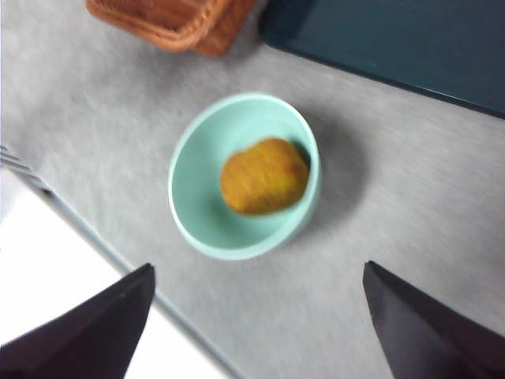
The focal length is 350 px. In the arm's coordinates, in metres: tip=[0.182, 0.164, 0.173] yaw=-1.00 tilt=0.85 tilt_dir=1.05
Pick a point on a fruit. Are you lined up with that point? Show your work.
Fruit: at (265, 177)
Going straight down, the gripper lands at: (357, 299)
Offset right in the picture ≈ -0.048 m
Offset up in the picture ≈ 0.082 m
Picture right, in the arm's axes = (cos(yaw), sin(yaw)) = (cos(-1.00), sin(-1.00)) = (0.540, -0.841)
Picture up, in the arm's axes = (-sin(yaw), cos(yaw)) = (0.841, 0.540)
Move = offset right × picture right + offset up × picture up = -0.048 × (0.540, -0.841) + 0.082 × (0.841, 0.540) = (0.043, 0.085) m
New position = tip + move = (0.182, 0.164) + (0.043, 0.085) = (0.225, 0.249) m
Distance to move = √(0.043² + 0.085²) = 0.095 m
Lined up (within 0.02 m)? 0.095 ≥ 0.02, so no
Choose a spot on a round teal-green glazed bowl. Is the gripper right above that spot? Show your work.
Round teal-green glazed bowl: at (241, 120)
Going straight down, the gripper lands at: (357, 299)
Offset right in the picture ≈ -0.074 m
Offset up in the picture ≈ 0.140 m
Picture right, in the arm's axes = (cos(yaw), sin(yaw)) = (cos(-1.00), sin(-1.00)) = (0.540, -0.841)
Picture up, in the arm's axes = (-sin(yaw), cos(yaw)) = (0.841, 0.540)
Move = offset right × picture right + offset up × picture up = -0.074 × (0.540, -0.841) + 0.140 × (0.841, 0.540) = (0.078, 0.138) m
New position = tip + move = (0.182, 0.164) + (0.078, 0.138) = (0.260, 0.302) m
Distance to move = √(0.078² + 0.138²) = 0.159 m
Lined up (within 0.02 m)? 0.159 ≥ 0.02, so no
